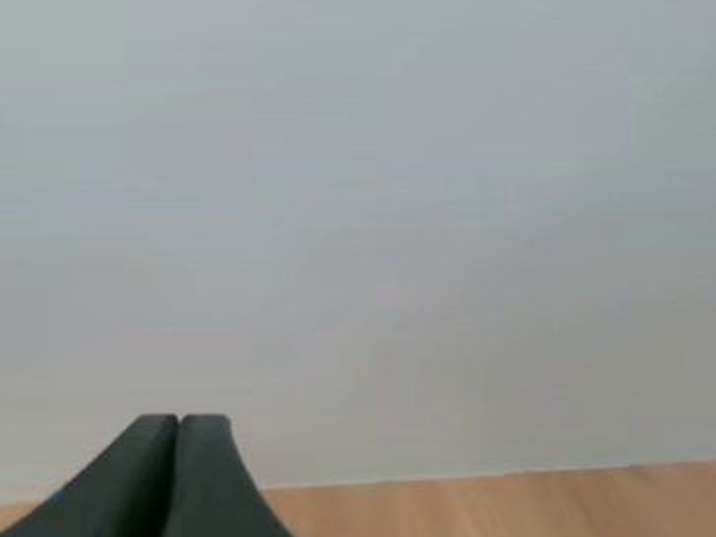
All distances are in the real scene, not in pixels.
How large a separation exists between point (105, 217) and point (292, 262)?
0.123 metres

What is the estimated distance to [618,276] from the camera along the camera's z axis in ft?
1.680

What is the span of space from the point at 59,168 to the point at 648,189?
0.365 meters

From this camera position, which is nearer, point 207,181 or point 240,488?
point 240,488

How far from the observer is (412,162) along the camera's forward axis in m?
0.476

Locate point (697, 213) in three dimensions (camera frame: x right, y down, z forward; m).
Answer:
(0.209, -0.035, 0.501)

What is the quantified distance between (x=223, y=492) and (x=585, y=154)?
16.95 inches

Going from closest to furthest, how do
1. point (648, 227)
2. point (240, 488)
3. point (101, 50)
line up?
point (240, 488)
point (101, 50)
point (648, 227)

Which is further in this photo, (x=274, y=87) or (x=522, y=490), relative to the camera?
(x=522, y=490)

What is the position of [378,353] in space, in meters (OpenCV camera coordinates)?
(0.013, 0.056, 0.520)

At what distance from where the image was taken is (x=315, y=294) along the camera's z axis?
0.502m

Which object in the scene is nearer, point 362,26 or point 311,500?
point 362,26

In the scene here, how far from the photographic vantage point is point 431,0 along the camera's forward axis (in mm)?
443

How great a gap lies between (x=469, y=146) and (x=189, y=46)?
0.178 metres

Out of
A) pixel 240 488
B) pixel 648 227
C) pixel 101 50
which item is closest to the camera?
pixel 240 488

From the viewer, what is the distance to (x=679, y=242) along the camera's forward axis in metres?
0.507

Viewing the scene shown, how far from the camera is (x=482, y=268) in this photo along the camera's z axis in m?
0.504

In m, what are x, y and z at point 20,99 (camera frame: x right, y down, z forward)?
(-0.205, -0.103, 0.442)

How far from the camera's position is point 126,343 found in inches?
19.91

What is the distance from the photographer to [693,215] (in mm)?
501

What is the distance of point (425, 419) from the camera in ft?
1.770

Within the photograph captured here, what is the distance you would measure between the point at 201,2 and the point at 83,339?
9.22 inches

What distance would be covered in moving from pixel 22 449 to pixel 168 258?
18.7cm
